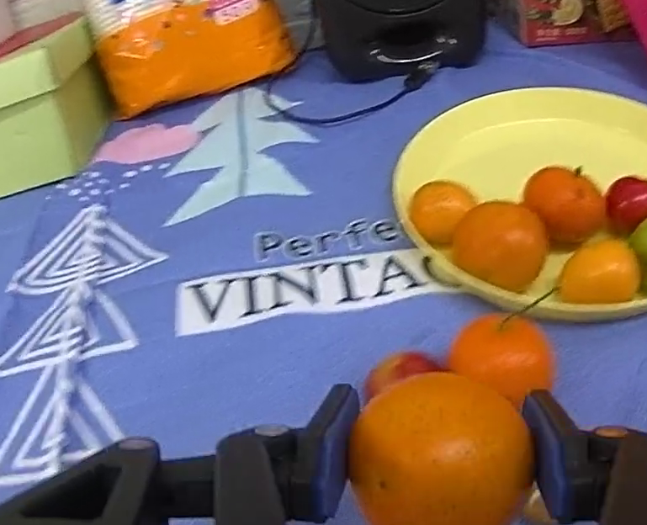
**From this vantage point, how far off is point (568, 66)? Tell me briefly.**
From where the picture was taken, point (568, 66) is about 41.4 centimeters away.

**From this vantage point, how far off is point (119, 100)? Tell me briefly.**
From where the picture was taken, point (119, 100) is about 45.7 centimeters away.

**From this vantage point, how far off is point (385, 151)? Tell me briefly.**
From where the picture was taken, point (385, 151) is about 38.1 centimeters away.

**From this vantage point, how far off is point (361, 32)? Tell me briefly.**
From where the picture was taken, point (361, 32) is about 42.8 centimeters away.

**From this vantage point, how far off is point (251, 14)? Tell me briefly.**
From where the picture was taken, point (251, 14) is about 44.6 centimeters away.

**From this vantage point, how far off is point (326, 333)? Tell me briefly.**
From where the picture was taken, point (326, 333) is about 27.7 centimeters away.

